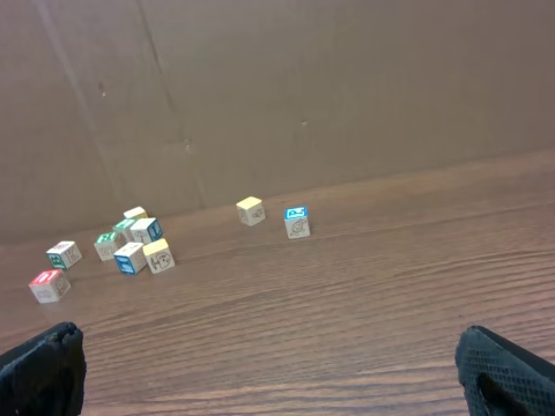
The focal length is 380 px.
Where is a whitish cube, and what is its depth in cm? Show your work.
Pixel: (297, 214)
Edge pixels: (294, 207), (298, 237)
Size in the image = sqrt((298 - 294)**2 + (237 - 207)**2) = 30 px
True size ~ 4.0 cm
Depth = focal length * true size / size in the image = 380 * 4.0 / 30 = 50.7 cm
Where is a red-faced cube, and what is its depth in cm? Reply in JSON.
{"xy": [50, 284], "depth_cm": 46.4}
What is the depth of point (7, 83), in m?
0.58
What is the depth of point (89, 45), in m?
0.55
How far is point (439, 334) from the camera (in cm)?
31.1
